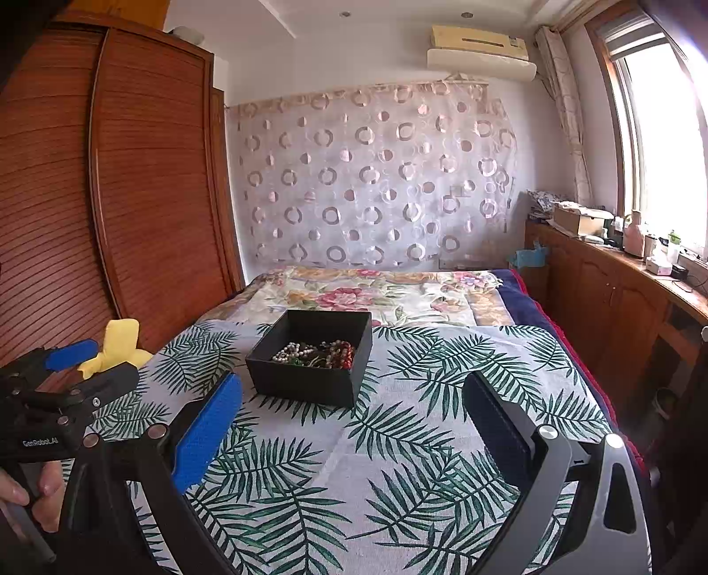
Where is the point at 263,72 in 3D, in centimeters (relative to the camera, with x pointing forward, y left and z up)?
(168.4, 78.9, 198.8)

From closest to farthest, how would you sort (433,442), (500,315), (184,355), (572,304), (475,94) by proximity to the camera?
(433,442) < (184,355) < (500,315) < (572,304) < (475,94)

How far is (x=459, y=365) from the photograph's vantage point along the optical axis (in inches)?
13.21

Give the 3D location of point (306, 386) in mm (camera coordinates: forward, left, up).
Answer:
(287, 51, -97)

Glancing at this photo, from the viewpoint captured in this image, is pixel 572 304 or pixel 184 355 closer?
pixel 184 355

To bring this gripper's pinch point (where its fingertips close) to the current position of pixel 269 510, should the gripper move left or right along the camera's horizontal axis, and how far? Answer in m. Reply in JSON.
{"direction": "left", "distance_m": 0.073}

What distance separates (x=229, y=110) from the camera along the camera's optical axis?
1.828 meters

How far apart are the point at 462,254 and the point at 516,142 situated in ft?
3.520

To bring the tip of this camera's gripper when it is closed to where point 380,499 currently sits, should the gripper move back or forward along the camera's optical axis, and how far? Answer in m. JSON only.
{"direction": "forward", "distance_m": 0.054}

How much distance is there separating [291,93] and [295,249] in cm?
138.3

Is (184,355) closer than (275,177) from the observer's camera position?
Yes

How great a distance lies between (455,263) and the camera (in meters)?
2.089

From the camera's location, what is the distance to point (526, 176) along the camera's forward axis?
169.6 cm

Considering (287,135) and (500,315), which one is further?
(287,135)

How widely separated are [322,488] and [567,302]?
1.765m

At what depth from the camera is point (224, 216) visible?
134.4 cm

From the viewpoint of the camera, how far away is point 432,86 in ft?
5.083

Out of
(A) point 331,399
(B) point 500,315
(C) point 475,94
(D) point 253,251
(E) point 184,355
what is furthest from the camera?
(D) point 253,251

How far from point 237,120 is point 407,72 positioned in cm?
148.0

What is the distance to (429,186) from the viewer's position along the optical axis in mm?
1902

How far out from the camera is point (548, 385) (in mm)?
264

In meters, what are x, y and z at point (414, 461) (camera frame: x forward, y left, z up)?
(0.216, -0.057, -0.151)

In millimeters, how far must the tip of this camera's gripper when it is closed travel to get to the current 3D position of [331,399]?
178

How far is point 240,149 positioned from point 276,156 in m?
0.375

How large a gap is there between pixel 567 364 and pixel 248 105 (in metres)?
2.622

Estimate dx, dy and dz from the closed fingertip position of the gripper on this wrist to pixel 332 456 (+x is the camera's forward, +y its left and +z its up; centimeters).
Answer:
(10.0, 2.1, -11.5)

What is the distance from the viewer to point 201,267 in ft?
3.876
